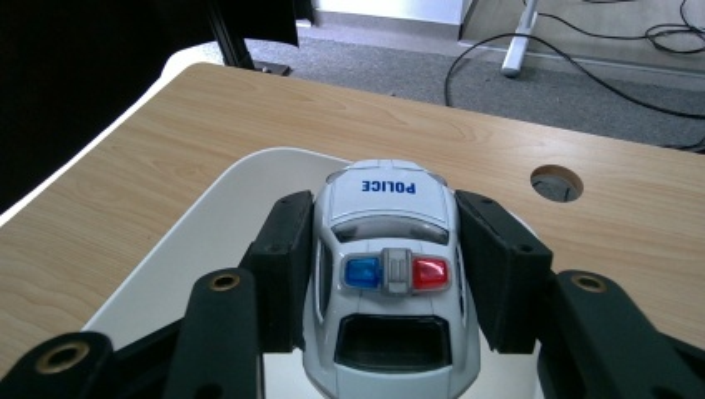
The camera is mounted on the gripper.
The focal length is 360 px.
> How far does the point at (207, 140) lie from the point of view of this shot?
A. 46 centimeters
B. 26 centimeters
A
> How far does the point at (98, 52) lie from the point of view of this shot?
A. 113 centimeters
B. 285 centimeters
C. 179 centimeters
A
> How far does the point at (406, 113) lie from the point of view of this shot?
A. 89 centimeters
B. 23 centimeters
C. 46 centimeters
C
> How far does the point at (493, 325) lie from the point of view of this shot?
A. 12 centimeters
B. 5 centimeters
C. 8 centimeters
C
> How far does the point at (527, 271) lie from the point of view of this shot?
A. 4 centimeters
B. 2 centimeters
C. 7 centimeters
C
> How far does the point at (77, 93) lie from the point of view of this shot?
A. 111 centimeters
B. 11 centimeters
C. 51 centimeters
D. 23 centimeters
A
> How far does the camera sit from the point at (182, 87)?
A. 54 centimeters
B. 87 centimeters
A
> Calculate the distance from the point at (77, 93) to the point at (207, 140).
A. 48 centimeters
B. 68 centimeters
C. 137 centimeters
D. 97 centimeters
D
